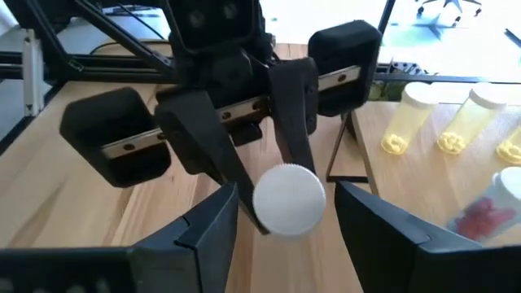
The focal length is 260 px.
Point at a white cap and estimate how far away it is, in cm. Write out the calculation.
Position in the image: (288, 194)
Edge pixels: (253, 200), (325, 200)
Span in the image = 325 - 253 = 72 px
Actual span ≈ 2.5 cm
Depth = focal length × actual span / span in the image = 260 × 2.5 / 72 = 9.0 cm
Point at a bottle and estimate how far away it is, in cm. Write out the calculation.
Position in the image: (418, 102)
Edge pixels: (388, 151), (427, 83)
Span in the image = √((427 - 388)² + (151 - 83)²) = 78 px
Actual span ≈ 6.4 cm
Depth = focal length × actual span / span in the image = 260 × 6.4 / 78 = 21.3 cm
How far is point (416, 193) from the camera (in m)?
0.21
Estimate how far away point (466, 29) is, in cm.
262.1
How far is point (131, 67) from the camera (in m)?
0.55
